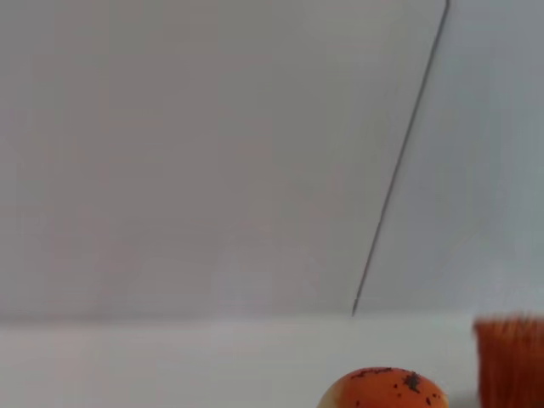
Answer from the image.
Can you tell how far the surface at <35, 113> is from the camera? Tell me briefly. The surface at <35, 113> sits about 0.38 metres away.
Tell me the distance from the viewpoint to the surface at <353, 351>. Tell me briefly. The depth is 0.51 metres.
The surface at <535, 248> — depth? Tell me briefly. 0.70 metres.
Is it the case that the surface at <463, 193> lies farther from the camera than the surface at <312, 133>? yes
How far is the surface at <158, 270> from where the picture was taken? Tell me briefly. Estimated at 0.47 metres.
